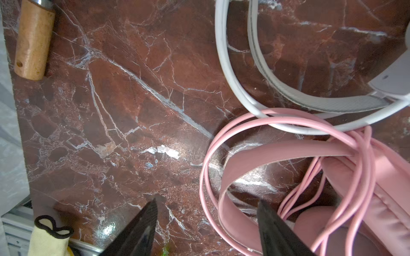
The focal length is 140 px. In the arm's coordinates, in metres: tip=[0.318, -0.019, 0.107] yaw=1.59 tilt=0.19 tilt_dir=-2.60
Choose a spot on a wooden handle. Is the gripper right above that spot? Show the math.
Wooden handle: at (33, 42)
Going straight down, the gripper lands at: (208, 156)
Gap right in the image ≈ -0.189 m
Gap up in the image ≈ 0.113 m
Image right, in the arm's axes = (cos(yaw), sin(yaw)) = (cos(1.59), sin(1.59)) = (-0.019, 1.000)
Image up, in the arm's axes = (-sin(yaw), cos(yaw)) = (-1.000, -0.019)
Move = gap right × image right + gap up × image up = -0.189 × (-0.019, 1.000) + 0.113 × (-1.000, -0.019) = (-0.109, -0.191) m
Goal = tip + move = (0.318, -0.019) + (-0.109, -0.191) = (0.209, -0.210) m
Distance to move = √((-0.109)² + (-0.191)²) = 0.220 m
Lined up (within 0.02 m)? 0.220 ≥ 0.02, so no
